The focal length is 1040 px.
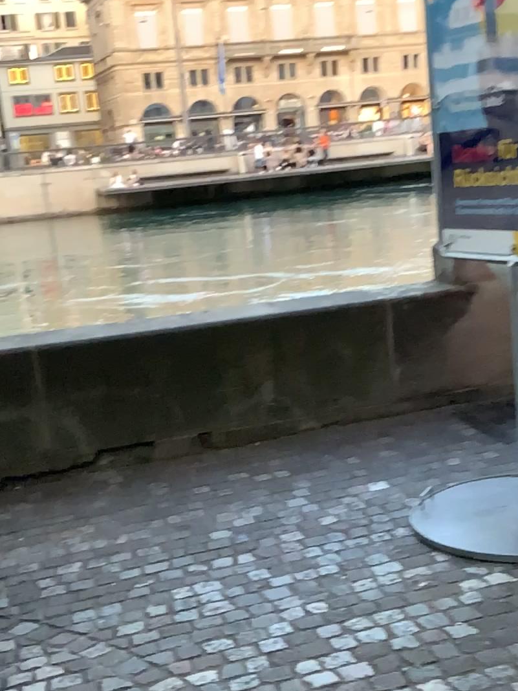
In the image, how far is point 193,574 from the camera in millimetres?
3972

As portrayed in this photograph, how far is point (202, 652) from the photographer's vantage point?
3290mm

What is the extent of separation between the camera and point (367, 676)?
9.79 feet

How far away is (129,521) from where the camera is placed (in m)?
4.66

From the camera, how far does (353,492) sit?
4661 millimetres

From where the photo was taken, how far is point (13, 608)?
385 cm

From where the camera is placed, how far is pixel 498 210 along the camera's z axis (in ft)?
13.1
